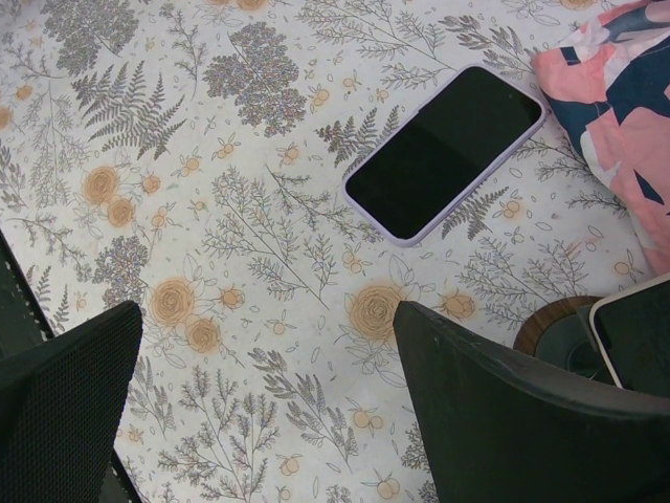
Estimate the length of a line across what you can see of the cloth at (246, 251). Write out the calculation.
Physical size ≈ 52.7 cm
Edges: (13, 251), (640, 251)
Size in the image = 640 - 13 = 627 px
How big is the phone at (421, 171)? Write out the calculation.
Physical size ≈ 14.9 cm
Edges: (370, 220), (512, 86)
Size in the image = sqrt((512 - 370)^2 + (220 - 86)^2) = 195 px
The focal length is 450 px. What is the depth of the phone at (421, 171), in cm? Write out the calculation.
Distance = focal length * physical size / size in the image = 450 * 14.9 / 195 = 34.4 cm
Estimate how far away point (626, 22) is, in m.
0.336
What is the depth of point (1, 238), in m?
0.465
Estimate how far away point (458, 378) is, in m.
0.101
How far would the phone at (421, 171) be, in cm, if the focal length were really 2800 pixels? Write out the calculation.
Distance = focal length * physical size / size in the image = 2800 * 14.9 / 195 = 213.9 cm
